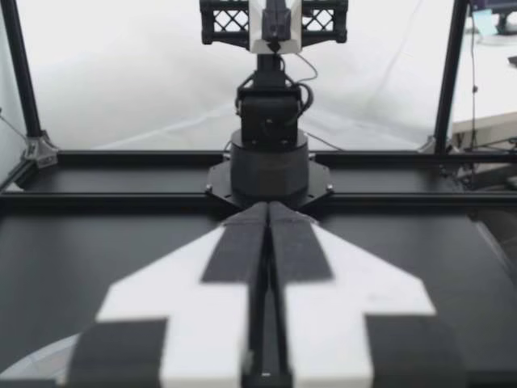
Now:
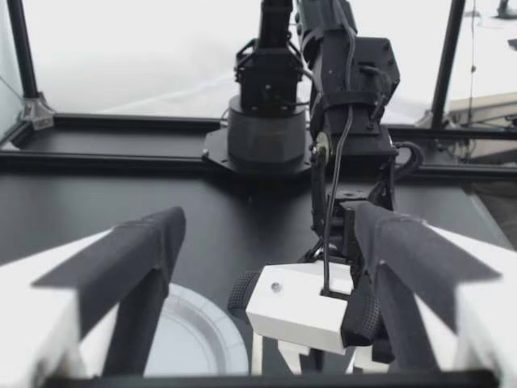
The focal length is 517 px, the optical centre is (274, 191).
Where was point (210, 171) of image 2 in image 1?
[214, 207]
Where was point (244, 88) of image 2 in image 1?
[244, 123]
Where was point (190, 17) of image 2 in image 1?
[190, 50]
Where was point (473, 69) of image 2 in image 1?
[475, 89]
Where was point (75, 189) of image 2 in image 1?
[79, 230]
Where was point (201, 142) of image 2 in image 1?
[205, 177]
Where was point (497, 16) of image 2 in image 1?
[496, 33]
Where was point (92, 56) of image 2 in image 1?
[94, 93]
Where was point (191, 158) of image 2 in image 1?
[195, 194]
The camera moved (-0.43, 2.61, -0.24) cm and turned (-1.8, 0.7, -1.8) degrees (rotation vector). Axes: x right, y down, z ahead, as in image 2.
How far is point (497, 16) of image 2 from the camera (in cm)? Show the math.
In image 1: (496, 33)
Lens distortion: small
Without the rotation = (496, 33) rotated by (1.8, -0.7, 1.8) degrees = (496, 23)
Shift in y = 23 - 16 = 7 px, too small to triangulate
Depth ≈ 184.1 cm
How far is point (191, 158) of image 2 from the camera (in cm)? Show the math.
In image 1: (195, 194)
Lens distortion: small
Without the rotation = (195, 194) rotated by (1.8, -0.7, 1.8) degrees = (189, 175)
Shift in y = 175 - 158 = 17 px
Pixels from centre = 175 - 191 = -16 px
Depth = (focal length · move down - pixels from centre · move ahead) / shift = (517 · 2.61 - (-16) · (-0.24)) / 17 = (1349.37 - 3.84) / 17 = 1345.53 / 17 = 79.1 cm
